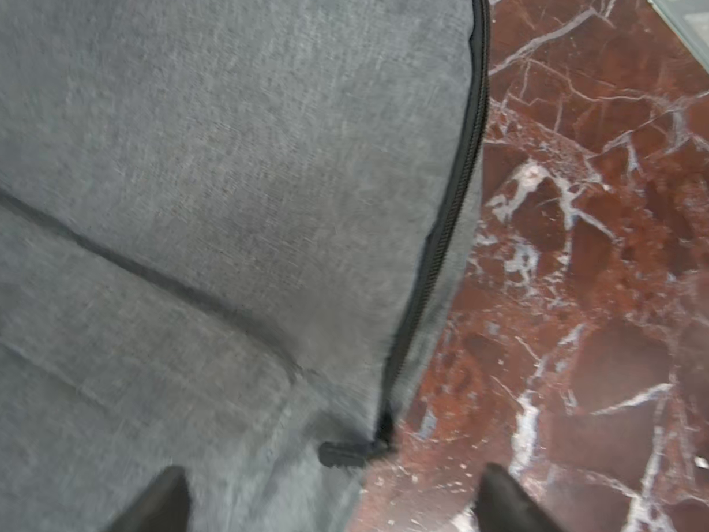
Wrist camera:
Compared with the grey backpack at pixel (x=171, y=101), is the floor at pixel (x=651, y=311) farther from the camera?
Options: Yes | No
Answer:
Yes
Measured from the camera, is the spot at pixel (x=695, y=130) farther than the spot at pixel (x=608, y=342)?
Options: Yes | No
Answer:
Yes
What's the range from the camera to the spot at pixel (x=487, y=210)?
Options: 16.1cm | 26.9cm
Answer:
26.9cm
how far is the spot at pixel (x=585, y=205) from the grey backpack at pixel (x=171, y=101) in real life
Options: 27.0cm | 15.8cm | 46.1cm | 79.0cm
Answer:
27.0cm
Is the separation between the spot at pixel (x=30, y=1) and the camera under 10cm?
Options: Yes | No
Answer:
No
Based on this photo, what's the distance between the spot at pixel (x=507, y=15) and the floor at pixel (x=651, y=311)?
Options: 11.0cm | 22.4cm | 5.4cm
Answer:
22.4cm
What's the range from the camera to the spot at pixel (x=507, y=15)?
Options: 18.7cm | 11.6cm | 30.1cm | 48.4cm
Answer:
30.1cm
